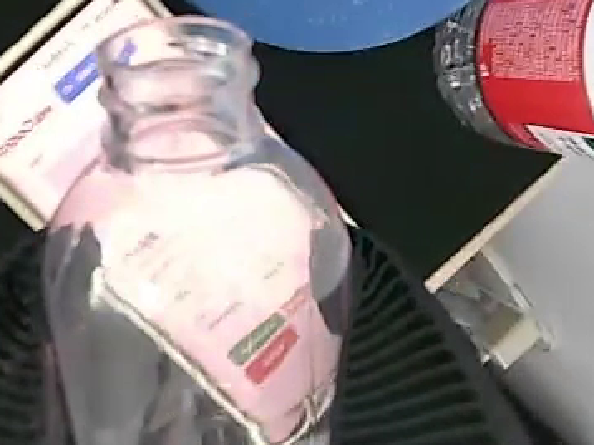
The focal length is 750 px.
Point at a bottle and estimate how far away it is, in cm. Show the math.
Pixel: (198, 256)
Opposite edges: (43, 282), (347, 282)
Size in pixels = 347 − 43 = 304 px
Physical size ≈ 4.5 cm
Depth = focal length × physical size / size in pixels = 750 × 4.5 / 304 = 11.1 cm
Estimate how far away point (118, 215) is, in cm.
10.6
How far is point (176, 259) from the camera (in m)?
0.103
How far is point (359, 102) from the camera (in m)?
0.260
